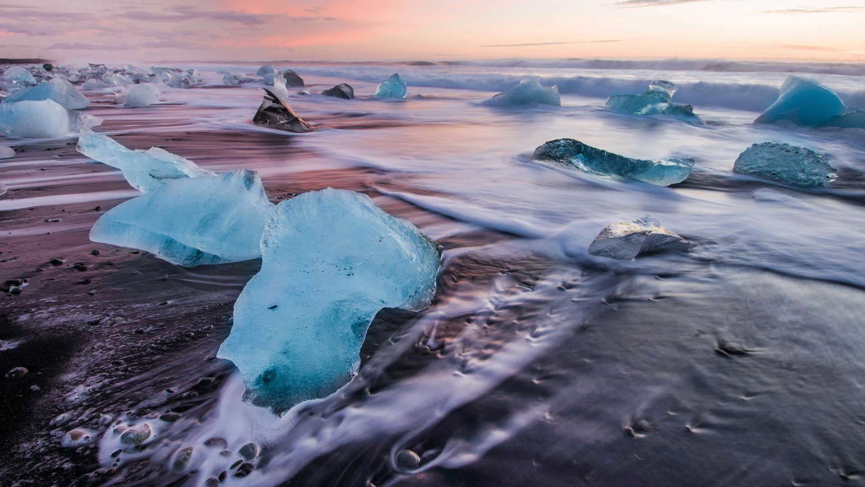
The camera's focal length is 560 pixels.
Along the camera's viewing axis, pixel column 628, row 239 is 1645mm out.
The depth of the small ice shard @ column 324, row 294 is 1181mm.
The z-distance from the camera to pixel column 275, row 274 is 1181mm.
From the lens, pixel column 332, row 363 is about 1109mm away.
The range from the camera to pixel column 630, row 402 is 1060mm.
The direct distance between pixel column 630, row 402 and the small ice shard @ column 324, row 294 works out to 648mm.
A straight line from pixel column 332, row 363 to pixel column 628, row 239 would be 977mm long.
